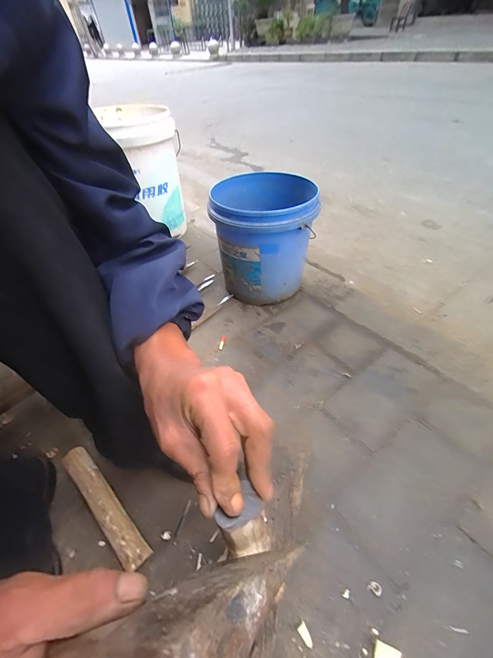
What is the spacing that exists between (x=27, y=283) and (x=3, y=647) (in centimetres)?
20.6

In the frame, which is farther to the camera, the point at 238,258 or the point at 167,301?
the point at 238,258

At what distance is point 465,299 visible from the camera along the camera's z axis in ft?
3.18

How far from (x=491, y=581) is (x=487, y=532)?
0.06 metres

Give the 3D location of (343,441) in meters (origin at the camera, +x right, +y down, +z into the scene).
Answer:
(0.177, 0.204, 0.506)

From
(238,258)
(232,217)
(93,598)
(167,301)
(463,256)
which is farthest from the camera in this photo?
(463,256)

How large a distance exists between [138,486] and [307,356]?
16.41 inches

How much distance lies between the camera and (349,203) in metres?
1.75

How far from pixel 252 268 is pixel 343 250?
2.488 feet

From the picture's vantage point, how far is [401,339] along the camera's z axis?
0.66 meters

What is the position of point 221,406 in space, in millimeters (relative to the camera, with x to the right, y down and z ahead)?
(-18, 57, 205)

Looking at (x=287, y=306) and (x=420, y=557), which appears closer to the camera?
(x=420, y=557)

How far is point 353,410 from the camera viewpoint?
0.54 m

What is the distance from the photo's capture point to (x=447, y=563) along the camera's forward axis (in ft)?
1.26

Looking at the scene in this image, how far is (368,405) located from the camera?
1.795 feet

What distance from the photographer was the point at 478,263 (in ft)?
3.69

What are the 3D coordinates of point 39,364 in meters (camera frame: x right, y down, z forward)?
(-0.199, 0.034, 0.267)

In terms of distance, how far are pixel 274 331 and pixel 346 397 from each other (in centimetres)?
23.3

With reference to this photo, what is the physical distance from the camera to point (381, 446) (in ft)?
1.62

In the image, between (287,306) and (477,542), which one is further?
(287,306)

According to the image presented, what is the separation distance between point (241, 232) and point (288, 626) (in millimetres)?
651

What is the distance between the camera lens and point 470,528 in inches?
16.11

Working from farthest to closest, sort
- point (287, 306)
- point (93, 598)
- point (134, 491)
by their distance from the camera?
1. point (287, 306)
2. point (134, 491)
3. point (93, 598)
